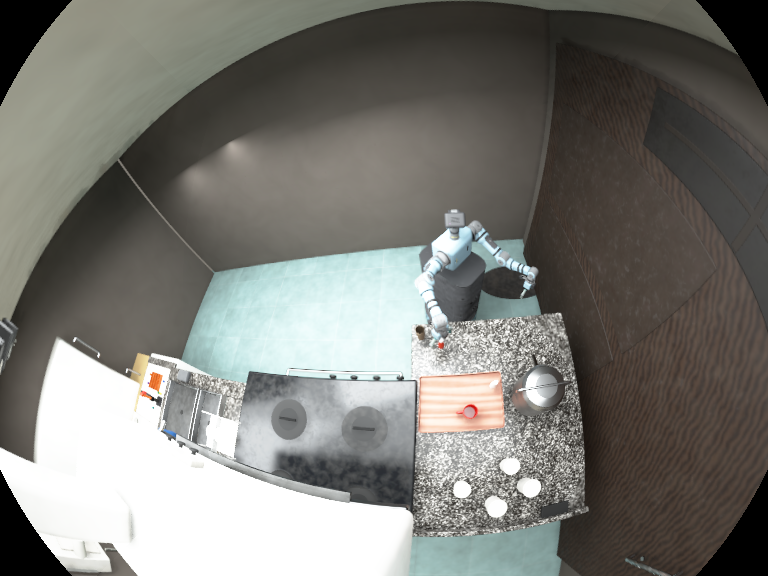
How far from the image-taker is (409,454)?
3.674ft

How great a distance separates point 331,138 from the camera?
198.1 cm

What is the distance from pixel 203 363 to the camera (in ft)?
9.153

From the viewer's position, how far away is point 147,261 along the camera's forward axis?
2.443m

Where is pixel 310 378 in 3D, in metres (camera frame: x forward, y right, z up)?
(1.473, -0.455, -0.560)

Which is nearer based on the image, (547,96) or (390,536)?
(390,536)

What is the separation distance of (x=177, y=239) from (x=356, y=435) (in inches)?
150.54

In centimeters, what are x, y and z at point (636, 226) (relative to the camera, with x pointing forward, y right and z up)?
(80.1, 125.5, 30.6)

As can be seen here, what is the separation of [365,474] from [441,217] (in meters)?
2.490

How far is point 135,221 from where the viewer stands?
2197 millimetres

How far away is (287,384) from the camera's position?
147.5cm

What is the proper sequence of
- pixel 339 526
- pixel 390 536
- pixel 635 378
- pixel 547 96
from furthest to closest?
1. pixel 547 96
2. pixel 635 378
3. pixel 339 526
4. pixel 390 536

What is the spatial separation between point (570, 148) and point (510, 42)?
3.083 feet

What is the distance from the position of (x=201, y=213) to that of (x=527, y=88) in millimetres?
3860

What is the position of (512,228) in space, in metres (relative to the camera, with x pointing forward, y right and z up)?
(2.719, 1.524, 0.706)

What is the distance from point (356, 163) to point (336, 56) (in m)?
1.036

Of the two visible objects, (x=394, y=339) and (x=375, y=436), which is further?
(x=394, y=339)

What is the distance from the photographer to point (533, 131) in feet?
5.604

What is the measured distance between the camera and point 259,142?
6.458 feet

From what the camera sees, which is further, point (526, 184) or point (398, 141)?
point (526, 184)

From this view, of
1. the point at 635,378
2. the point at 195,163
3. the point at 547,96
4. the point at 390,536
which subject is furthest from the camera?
the point at 195,163

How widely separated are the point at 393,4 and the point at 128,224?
12.322 feet

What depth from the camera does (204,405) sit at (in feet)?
4.935
